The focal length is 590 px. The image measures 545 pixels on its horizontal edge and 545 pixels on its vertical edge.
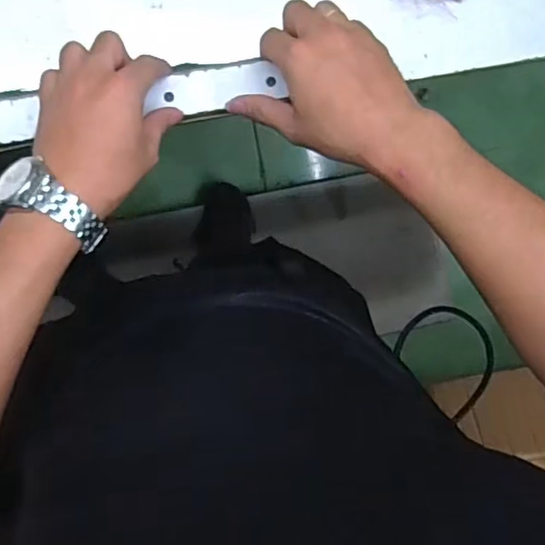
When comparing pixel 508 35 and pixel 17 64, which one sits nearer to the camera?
pixel 17 64

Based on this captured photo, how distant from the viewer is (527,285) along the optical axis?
377 mm

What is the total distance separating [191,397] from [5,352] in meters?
0.118

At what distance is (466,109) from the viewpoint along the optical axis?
63.65 inches

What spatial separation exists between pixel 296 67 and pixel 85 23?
190 millimetres

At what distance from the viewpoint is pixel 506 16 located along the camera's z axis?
1.706 ft

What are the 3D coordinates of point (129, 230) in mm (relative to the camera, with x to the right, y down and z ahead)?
(-332, -104, 1348)

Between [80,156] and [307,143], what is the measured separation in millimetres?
159

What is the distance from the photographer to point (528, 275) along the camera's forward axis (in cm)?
37.5

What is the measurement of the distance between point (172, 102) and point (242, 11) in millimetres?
104

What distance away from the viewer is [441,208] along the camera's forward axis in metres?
0.384

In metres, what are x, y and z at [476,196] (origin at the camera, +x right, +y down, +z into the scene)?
(0.132, -0.051, 0.382)

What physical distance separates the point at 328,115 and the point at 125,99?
0.456 ft

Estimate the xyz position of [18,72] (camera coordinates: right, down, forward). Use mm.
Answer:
(-208, -166, 466)

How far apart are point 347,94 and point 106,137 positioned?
0.164m

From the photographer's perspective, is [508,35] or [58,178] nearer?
[58,178]

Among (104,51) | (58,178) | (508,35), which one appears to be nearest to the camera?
(58,178)

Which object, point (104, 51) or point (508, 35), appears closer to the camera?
point (104, 51)

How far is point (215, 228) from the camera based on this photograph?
55.84 inches

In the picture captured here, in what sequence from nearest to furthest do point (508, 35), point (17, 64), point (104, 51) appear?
1. point (104, 51)
2. point (17, 64)
3. point (508, 35)

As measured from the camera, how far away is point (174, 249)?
139.7 centimetres

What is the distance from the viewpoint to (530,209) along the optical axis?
381 mm

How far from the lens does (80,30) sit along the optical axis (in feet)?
1.525
